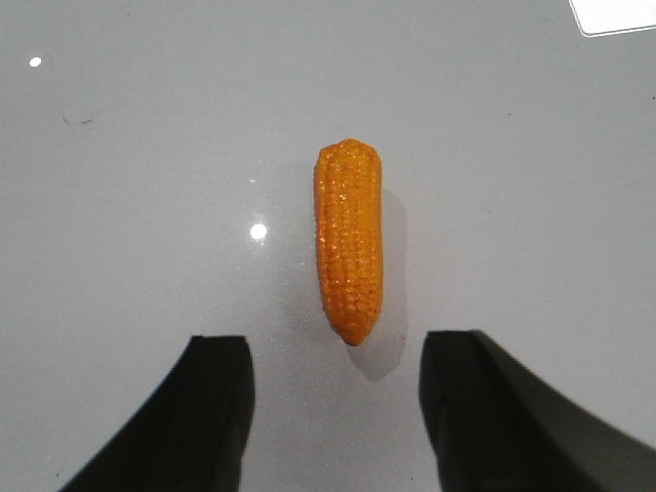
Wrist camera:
Query: Which is at a greater distance from the camera, the surface at <518, 43> or the corn seen at <349, 241>?
Result: surface at <518, 43>
Query: Can you tell how far the surface at <347, 118> is from the camera, in cm? Number only.
Result: 39.9
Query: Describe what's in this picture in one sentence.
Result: An orange, bumpy object that looks like a corn cob lies on a plain grey surface, with two dark gripper fingers blurred at the bottom edge.
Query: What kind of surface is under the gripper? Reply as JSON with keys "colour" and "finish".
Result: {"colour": "grey", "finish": "smooth, slightly shiny, with a few small marks"}
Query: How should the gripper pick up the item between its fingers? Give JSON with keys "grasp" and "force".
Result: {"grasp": "close the fingers across the narrow width, near the middle of its length", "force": "gentle to moderate, enough to stop it rolling or slipping"}
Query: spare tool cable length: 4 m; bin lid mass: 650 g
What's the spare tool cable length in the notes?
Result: The spare tool cable is listed as 4 m long.
